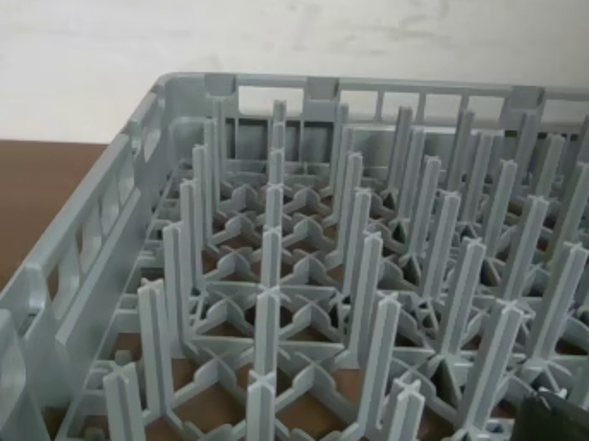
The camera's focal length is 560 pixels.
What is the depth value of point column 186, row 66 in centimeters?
57.6 centimeters
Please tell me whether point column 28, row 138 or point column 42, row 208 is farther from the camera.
point column 28, row 138
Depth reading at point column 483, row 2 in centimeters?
55.1 centimeters
